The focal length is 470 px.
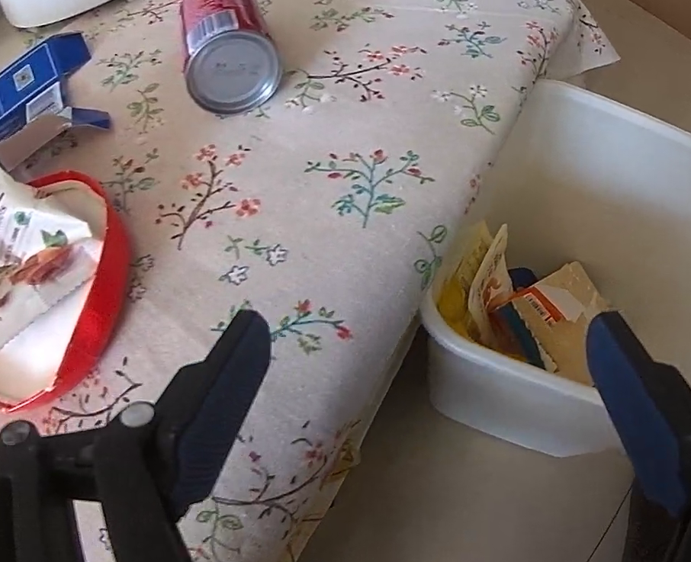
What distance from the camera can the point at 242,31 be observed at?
0.644ft

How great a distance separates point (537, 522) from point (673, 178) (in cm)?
34.5

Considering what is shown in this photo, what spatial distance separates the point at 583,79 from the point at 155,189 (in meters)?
0.340

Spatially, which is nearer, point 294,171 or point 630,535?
point 294,171

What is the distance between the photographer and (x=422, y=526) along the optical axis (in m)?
0.406

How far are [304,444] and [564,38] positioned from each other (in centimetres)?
29.7

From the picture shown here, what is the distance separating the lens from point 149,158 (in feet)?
0.736

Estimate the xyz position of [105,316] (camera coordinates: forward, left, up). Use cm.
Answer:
(17.2, 9.7, -1.8)

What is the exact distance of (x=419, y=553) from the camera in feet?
1.292

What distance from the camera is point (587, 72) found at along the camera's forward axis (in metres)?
0.326

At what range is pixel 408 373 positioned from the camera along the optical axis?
0.473 meters

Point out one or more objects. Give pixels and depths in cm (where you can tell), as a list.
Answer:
- flowered tablecloth (371, 80): 23.7 cm
- red ring (104, 295)
- torn blue carton (24, 88)
- red can (226, 42): 19.8 cm
- opened snack bag (17, 248)

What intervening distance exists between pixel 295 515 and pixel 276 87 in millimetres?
202

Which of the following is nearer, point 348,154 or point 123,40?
point 348,154

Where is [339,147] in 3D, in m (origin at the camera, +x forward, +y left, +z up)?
(0.216, 0.004, 0.063)

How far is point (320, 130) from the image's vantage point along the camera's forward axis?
221mm

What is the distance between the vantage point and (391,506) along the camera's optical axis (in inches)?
16.44

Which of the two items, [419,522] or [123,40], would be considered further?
[419,522]
